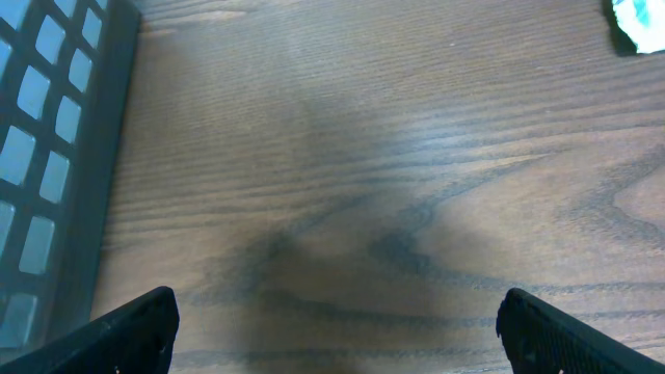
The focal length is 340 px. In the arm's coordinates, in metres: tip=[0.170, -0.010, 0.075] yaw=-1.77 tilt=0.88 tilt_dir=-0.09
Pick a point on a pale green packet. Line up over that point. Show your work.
Pale green packet: at (634, 21)
Where the gripper would land: (354, 321)
Error right in the image ≈ 0.188 m
Error up in the image ≈ 0.182 m
Image right, in the arm's axes = (cos(yaw), sin(yaw)) = (cos(-1.77), sin(-1.77)) = (-0.198, -0.980)
Image up, in the arm's axes = (-sin(yaw), cos(yaw)) = (0.980, -0.198)
Move = error right · image right + error up · image up = 0.188 · (-0.198, -0.980) + 0.182 · (0.980, -0.198) = (0.141, -0.220) m
Target = tip + move = (0.170, -0.010) + (0.141, -0.220) = (0.311, -0.230) m
Distance to move = √(0.141² + (-0.220)²) = 0.261 m
Lined up before moving (within 0.02 m)? 0.261 ≥ 0.02, so no
